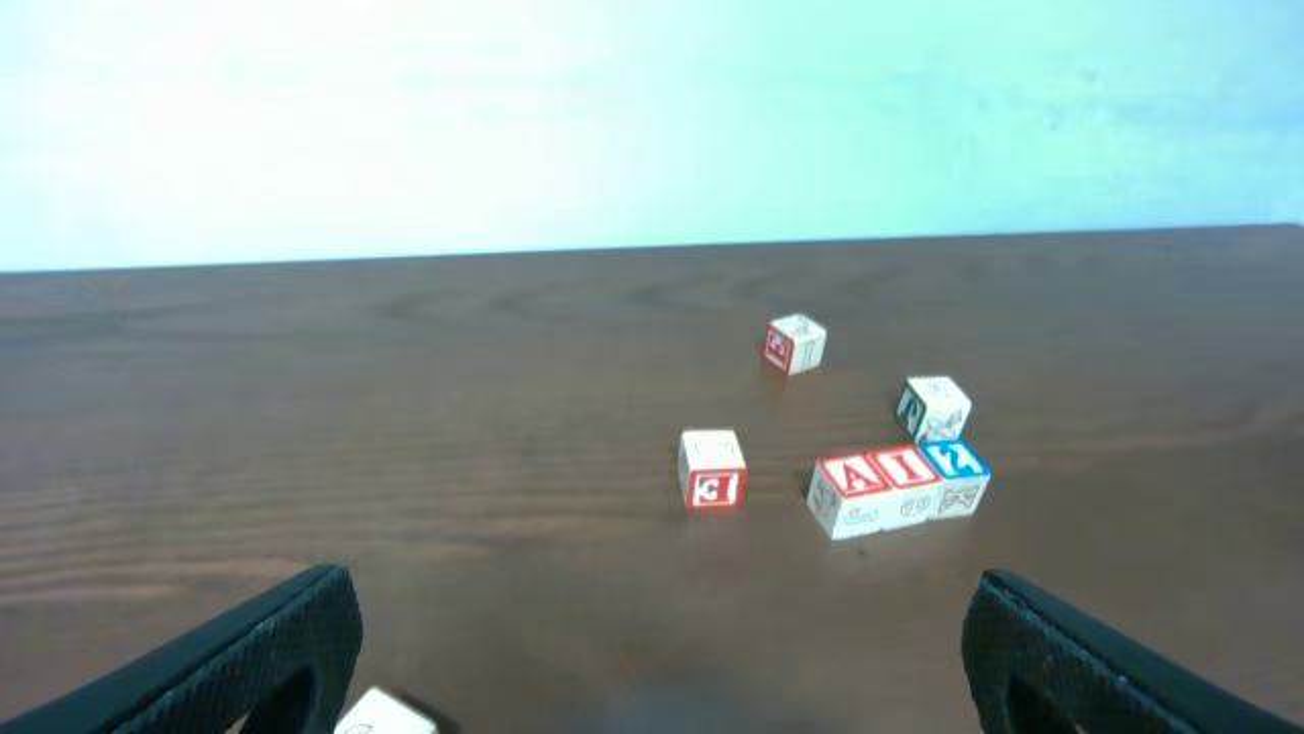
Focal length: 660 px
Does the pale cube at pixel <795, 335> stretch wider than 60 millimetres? nope
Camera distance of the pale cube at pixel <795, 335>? The camera is 453 millimetres from the pale cube at pixel <795, 335>.
